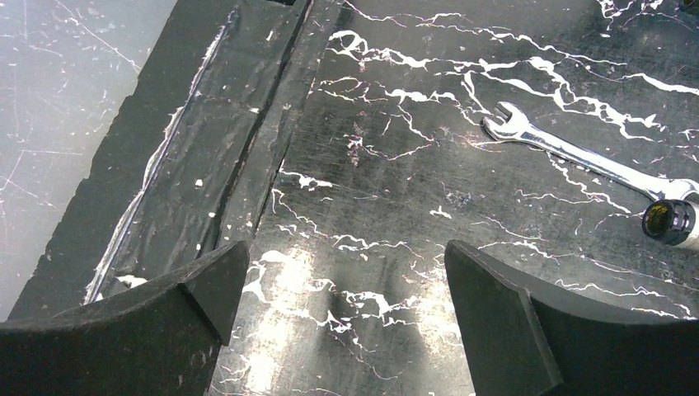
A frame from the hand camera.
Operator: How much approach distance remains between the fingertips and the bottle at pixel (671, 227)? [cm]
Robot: 4 cm
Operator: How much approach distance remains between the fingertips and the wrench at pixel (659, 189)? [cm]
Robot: 9 cm
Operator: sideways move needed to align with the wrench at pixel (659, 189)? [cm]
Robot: 24 cm to the right
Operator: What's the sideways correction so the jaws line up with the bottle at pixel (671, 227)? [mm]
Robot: 194 mm to the right
